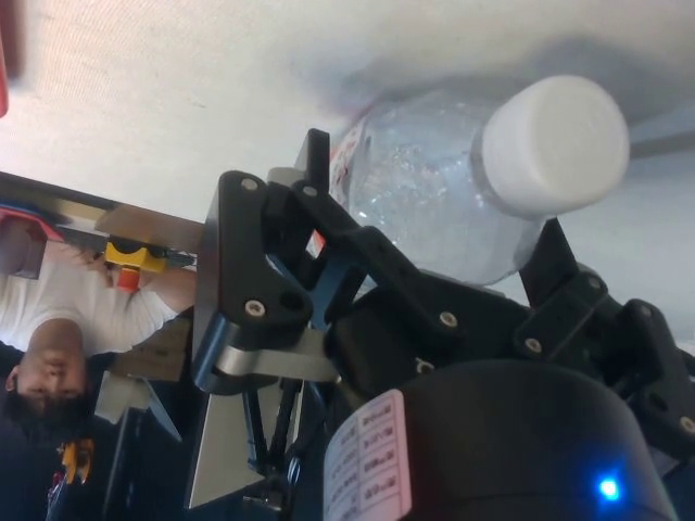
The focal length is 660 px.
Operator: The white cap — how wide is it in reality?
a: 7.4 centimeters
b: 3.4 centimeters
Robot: b
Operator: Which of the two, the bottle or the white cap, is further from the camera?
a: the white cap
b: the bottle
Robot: b
